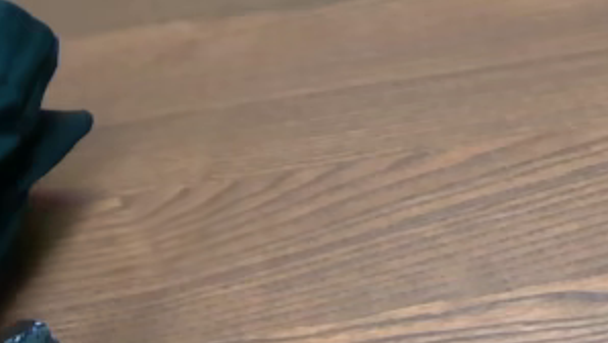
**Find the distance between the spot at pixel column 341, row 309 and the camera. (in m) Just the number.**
0.318

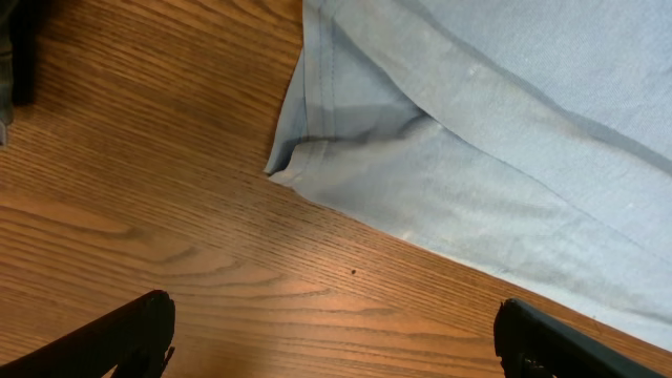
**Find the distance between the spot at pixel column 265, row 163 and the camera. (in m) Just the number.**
0.200

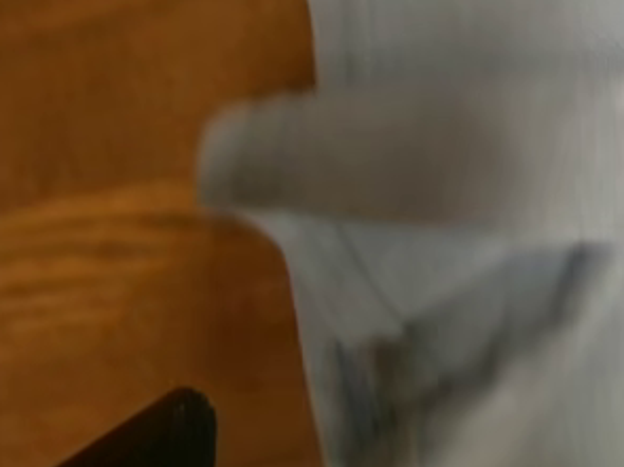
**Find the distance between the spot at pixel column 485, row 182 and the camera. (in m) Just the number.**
0.151

